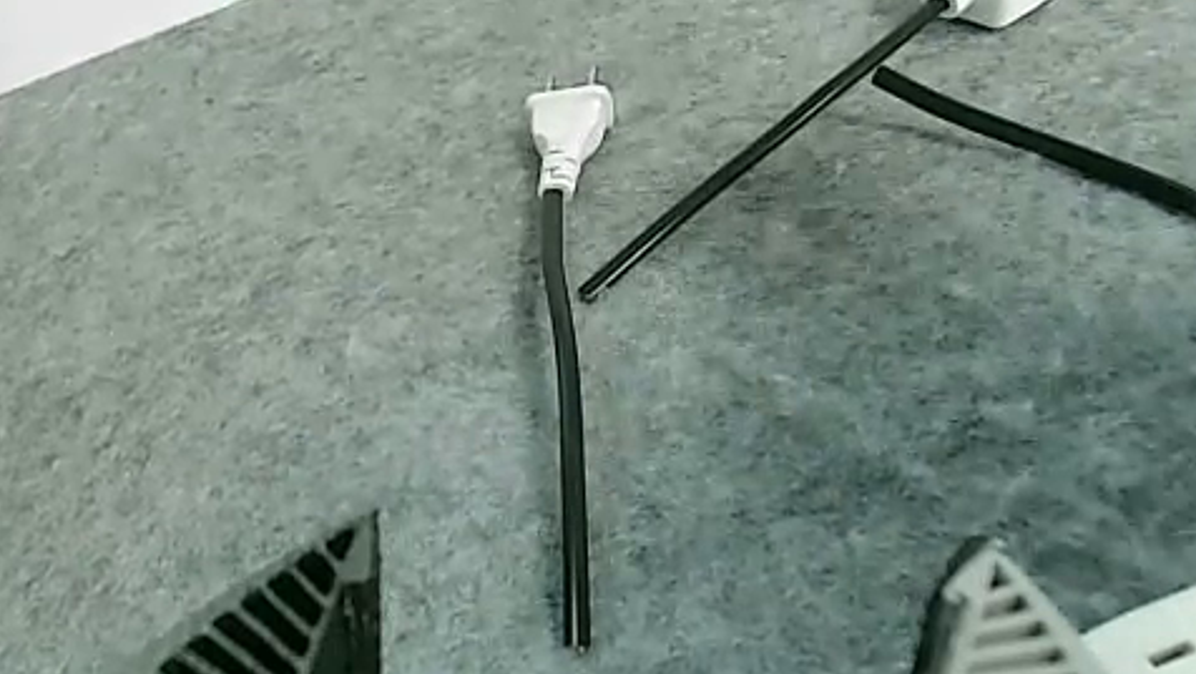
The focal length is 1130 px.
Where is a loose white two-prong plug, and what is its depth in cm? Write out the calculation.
Pixel: (566, 129)
Edge pixels: (533, 139), (608, 128)
Apparent span = √((608 − 533)² + (139 − 128)²) = 76 px
Physical span ≈ 2.1 cm
Depth = focal length × physical span ÷ apparent span = 1130 × 2.1 ÷ 76 = 31.2 cm
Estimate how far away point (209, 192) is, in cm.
35.2
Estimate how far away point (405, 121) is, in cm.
34.8
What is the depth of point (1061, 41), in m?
0.29
